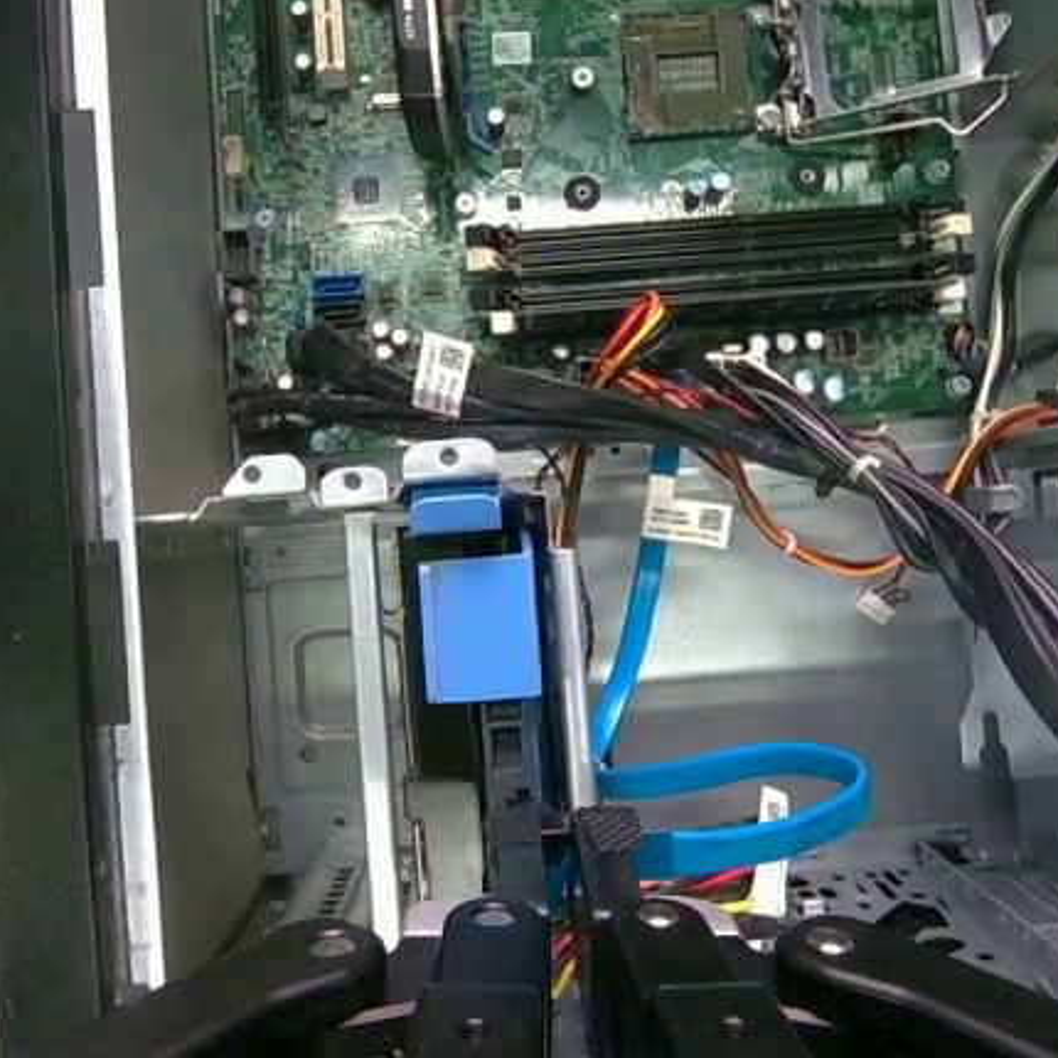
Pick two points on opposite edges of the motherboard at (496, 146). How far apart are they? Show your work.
Real span ~ 24.5 cm
Endpoints: (217, 146), (955, 146)
Apparent span = 955 - 217 = 738 px
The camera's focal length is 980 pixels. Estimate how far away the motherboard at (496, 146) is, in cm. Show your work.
Distance from the camera = focal length * real span / apparent span = 980 * 24.5 / 738 = 32.5 cm
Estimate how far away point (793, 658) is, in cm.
33.3
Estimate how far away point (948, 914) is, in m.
0.284
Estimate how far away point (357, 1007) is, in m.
0.101
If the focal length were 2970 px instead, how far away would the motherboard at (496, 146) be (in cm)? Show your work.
Distance from the camera = focal length * real span / apparent span = 2970 * 24.5 / 738 = 98.6 cm
